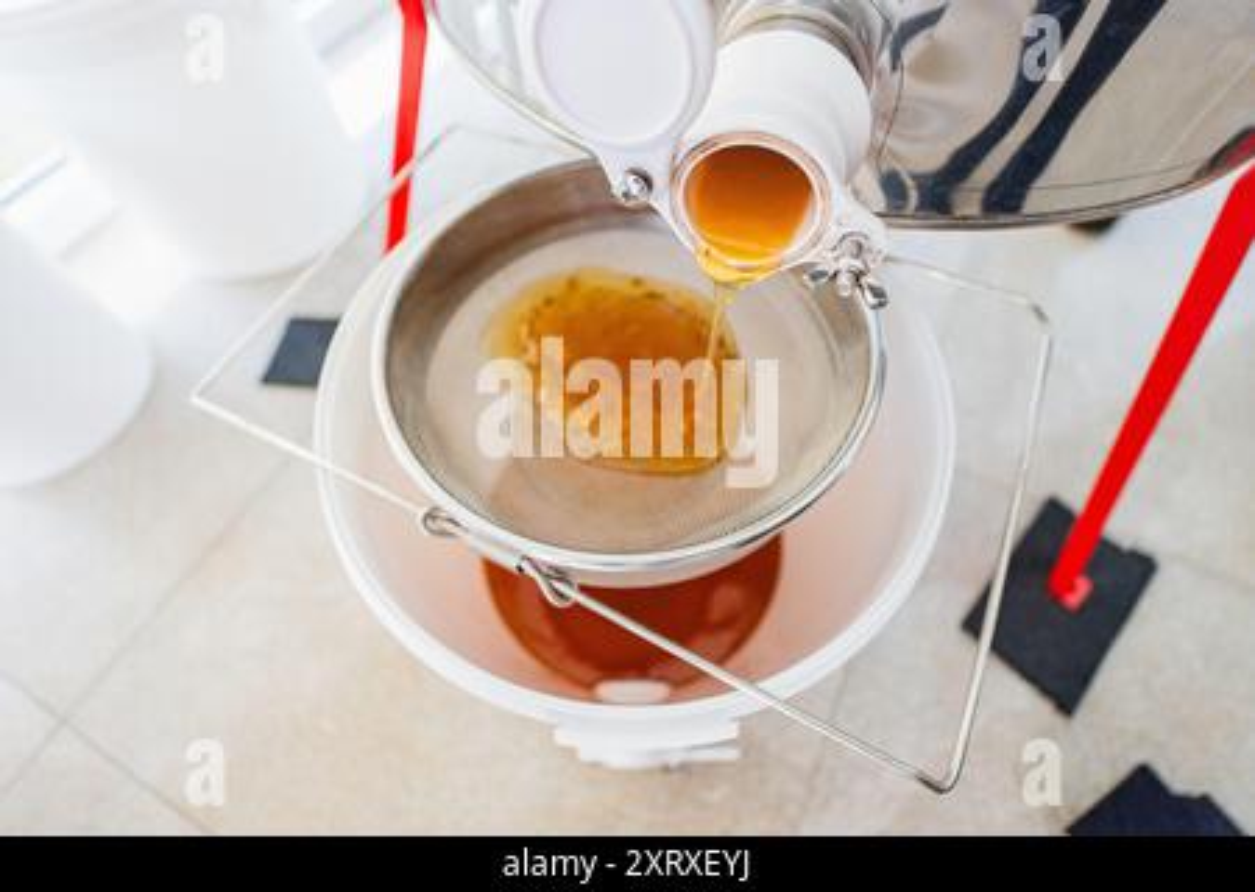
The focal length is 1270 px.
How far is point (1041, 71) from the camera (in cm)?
43.4
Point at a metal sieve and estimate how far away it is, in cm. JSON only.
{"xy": [570, 486], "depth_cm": 60.6}
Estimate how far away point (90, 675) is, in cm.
73.6
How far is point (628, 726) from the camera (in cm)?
52.3
